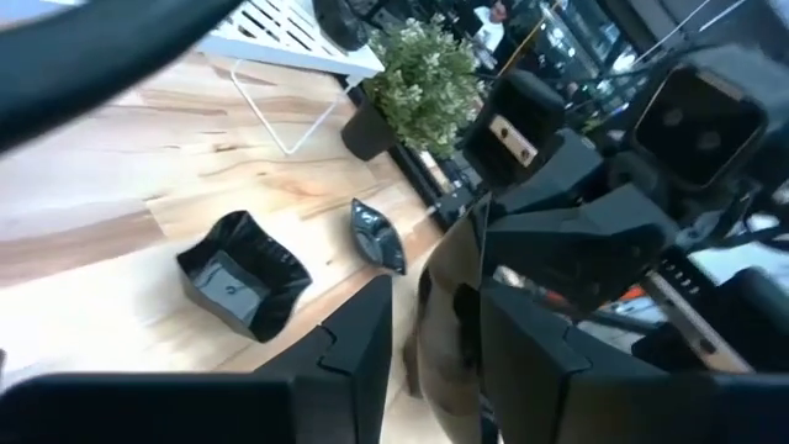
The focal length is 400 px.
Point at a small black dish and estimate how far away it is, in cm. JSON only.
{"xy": [248, 279], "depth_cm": 33.9}
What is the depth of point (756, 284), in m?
0.157
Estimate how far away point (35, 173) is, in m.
0.265
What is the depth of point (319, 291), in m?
0.405
